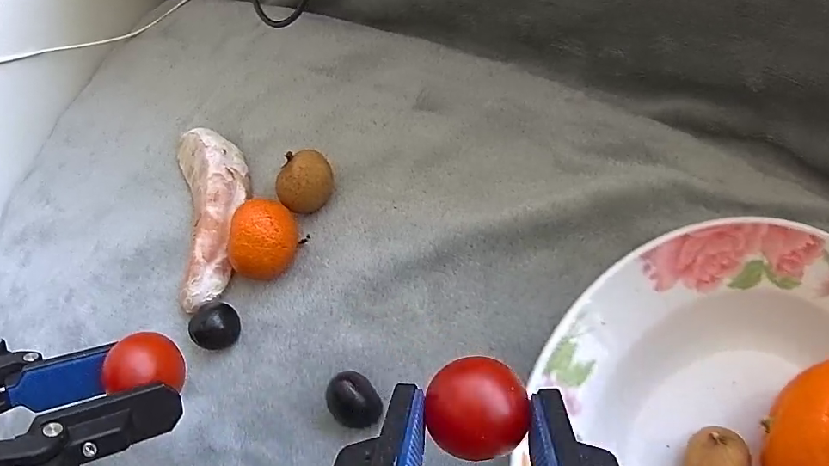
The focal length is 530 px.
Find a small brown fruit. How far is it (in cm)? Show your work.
Location: (306, 174)
Endpoints: (294, 211), (318, 152)
Apparent size = √((318 − 294)² + (211 − 152)²) = 64 px
True size ≈ 3.0 cm
Distance from the camera = focal length × true size ÷ apparent size = 530 × 3.0 ÷ 64 = 24.8 cm
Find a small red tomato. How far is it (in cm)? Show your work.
Location: (474, 402)
Endpoints: (474, 461), (478, 356)
Apparent size = √((478 − 474)² + (461 − 356)²) = 105 px
True size ≈ 2.4 cm
Distance from the camera = focal length × true size ÷ apparent size = 530 × 2.4 ÷ 105 = 12.1 cm
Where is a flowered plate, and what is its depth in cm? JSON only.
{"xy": [689, 336], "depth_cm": 18.7}
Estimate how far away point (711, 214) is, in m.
0.21
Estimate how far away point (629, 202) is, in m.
0.22
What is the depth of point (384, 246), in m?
0.23
